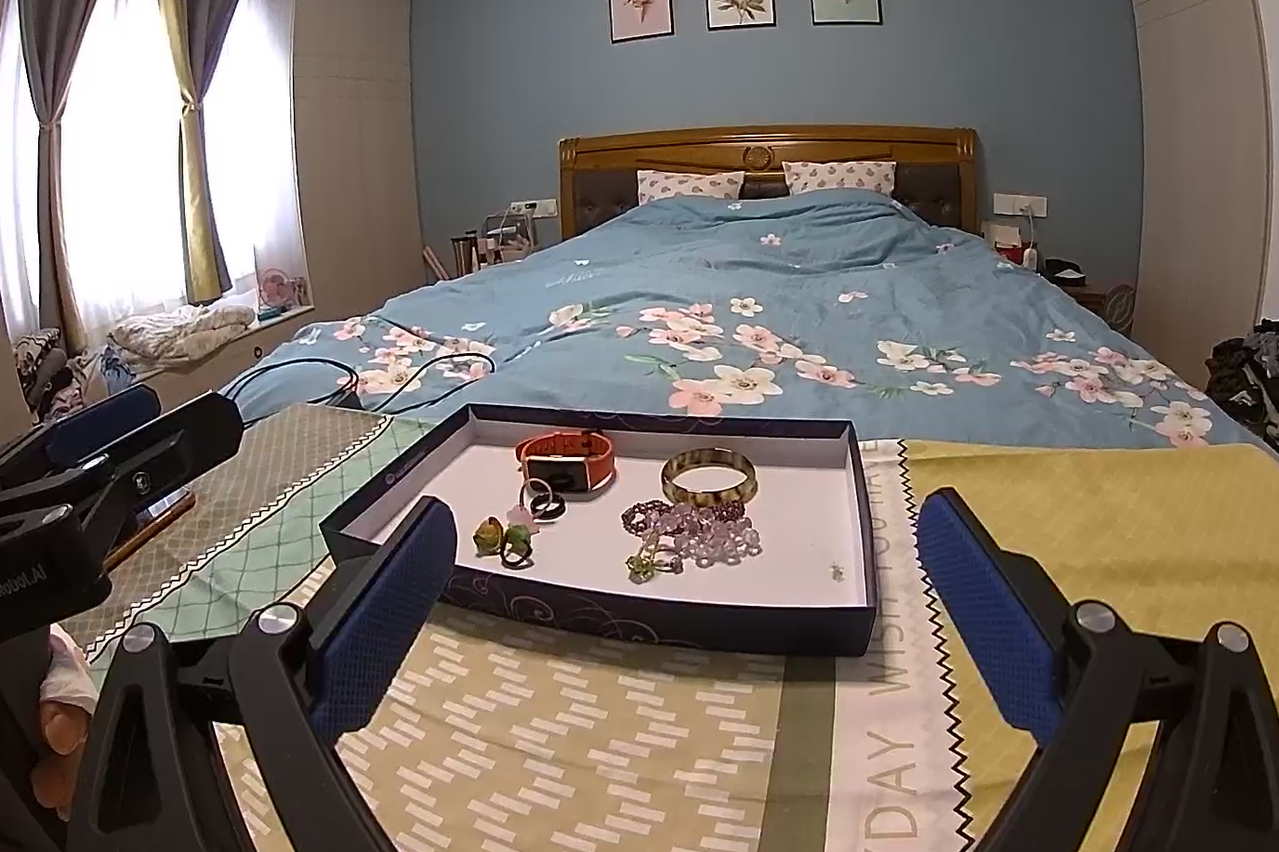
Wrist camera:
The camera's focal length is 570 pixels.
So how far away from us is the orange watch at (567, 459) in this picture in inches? 14.1
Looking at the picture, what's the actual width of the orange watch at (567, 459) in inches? 2.5
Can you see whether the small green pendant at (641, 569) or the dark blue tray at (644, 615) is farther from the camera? small green pendant
